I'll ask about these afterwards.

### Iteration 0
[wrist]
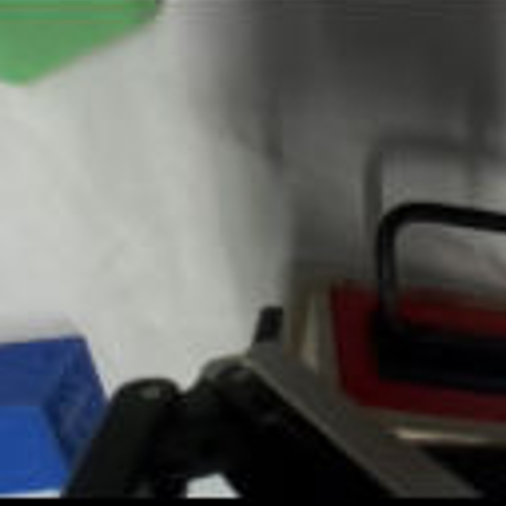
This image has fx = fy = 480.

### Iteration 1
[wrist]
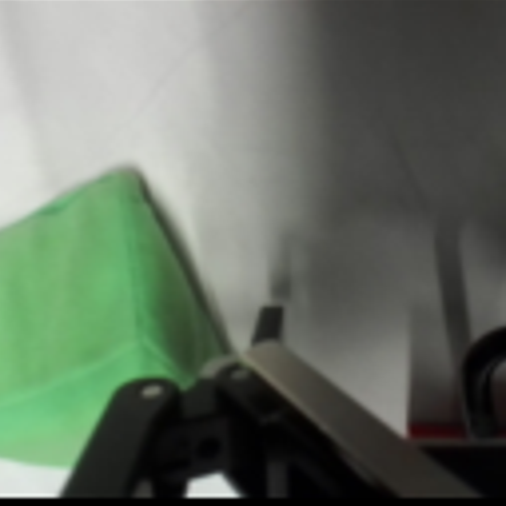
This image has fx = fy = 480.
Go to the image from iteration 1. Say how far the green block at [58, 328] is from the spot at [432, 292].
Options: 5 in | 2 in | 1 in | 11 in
5 in
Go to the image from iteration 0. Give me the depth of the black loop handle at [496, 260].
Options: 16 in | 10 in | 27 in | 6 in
10 in
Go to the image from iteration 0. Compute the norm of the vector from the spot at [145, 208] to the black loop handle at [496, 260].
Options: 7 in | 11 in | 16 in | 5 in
7 in
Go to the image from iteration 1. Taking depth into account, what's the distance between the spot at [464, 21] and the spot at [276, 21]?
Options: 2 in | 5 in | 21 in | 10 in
2 in
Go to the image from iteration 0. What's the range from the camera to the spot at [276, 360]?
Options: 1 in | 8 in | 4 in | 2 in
4 in
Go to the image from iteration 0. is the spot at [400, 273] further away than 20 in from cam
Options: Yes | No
No
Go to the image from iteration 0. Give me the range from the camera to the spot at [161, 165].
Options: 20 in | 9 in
9 in
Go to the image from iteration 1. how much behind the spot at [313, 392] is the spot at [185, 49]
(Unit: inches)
2 in
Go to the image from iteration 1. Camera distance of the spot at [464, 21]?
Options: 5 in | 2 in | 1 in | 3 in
5 in
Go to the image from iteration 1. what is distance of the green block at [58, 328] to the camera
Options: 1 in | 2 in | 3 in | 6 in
6 in
